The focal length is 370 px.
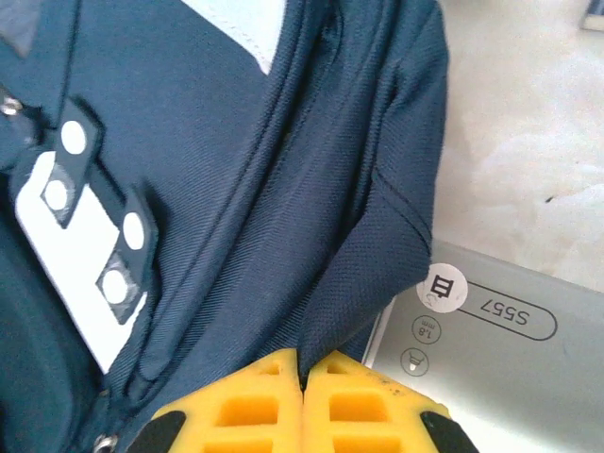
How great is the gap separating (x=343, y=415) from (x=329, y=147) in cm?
6.6

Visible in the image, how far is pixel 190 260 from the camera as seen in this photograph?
0.447 feet

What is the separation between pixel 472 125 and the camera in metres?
0.138

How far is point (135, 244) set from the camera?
153mm

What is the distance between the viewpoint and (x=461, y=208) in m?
0.138

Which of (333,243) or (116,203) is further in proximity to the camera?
(116,203)

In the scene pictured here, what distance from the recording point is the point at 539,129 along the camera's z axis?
12.8 cm

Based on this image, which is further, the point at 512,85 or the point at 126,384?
the point at 126,384

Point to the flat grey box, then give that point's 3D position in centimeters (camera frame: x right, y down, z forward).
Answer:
[491, 326], at (6.8, 3.4, 13.2)

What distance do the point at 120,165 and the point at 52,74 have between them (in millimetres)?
77

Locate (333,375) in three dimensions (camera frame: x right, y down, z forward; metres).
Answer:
(0.006, 0.030, 0.076)

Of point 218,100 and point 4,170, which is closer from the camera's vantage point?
point 218,100

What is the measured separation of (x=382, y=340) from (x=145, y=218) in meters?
0.106

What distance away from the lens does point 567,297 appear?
0.122 meters

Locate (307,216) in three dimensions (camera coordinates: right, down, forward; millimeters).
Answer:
(1, -4, 106)

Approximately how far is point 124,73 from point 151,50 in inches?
0.77

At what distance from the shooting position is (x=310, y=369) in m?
0.079

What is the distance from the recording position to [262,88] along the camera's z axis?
0.115m
